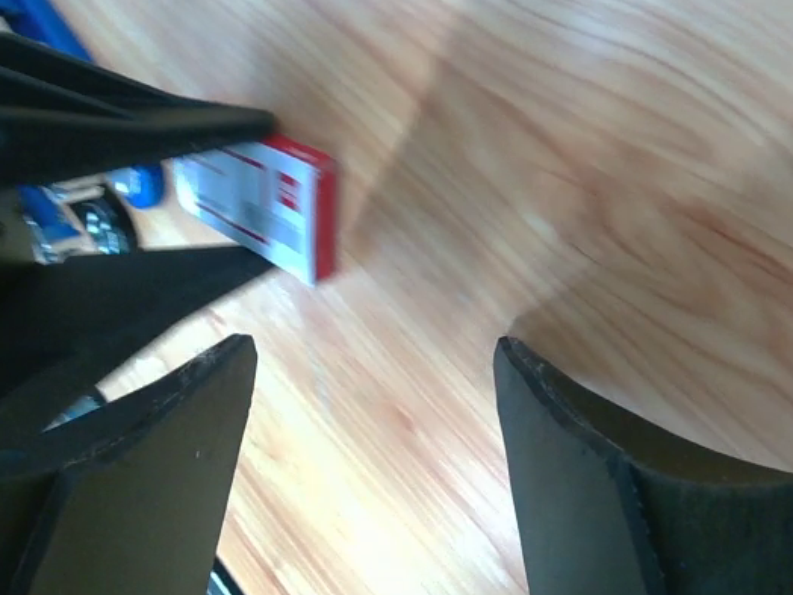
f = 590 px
What left-right shift would put the TCP in line with the red-and-white box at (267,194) in meters? Just the number. Count right as positive.
=> -0.033
Along the approach direction, how far is the red-and-white box past the fingertips in meters? Just the number.
=> 0.051
